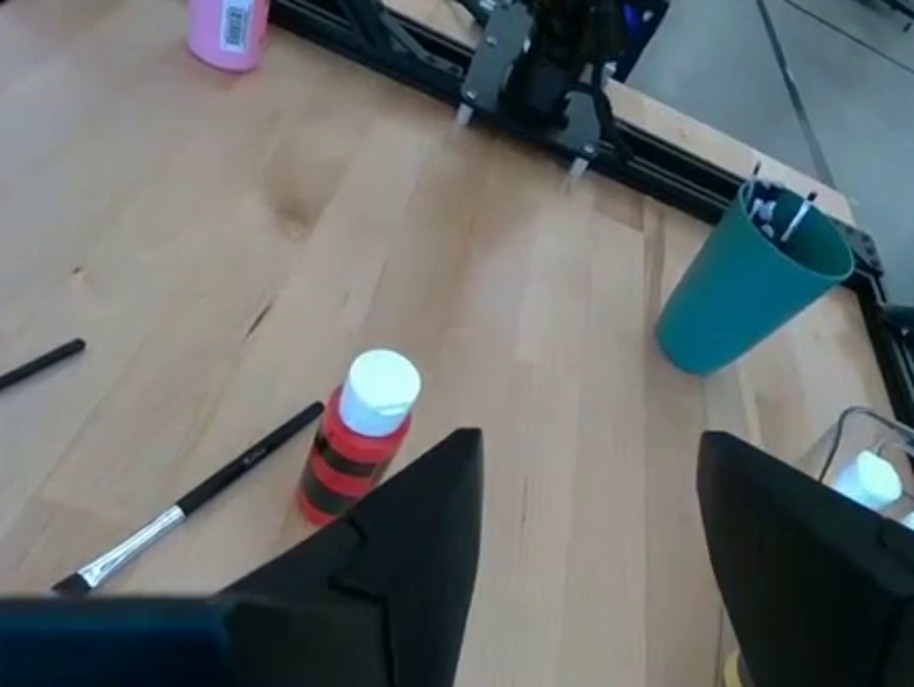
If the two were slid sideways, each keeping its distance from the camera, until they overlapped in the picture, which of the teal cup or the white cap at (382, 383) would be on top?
the white cap
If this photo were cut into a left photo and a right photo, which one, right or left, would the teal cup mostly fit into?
right
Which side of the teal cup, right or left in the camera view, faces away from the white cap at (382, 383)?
right
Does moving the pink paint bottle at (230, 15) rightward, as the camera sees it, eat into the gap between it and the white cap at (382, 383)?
yes
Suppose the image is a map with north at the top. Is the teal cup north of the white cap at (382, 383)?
yes
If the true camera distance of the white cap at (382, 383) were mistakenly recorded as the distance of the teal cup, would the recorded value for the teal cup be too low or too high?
too low
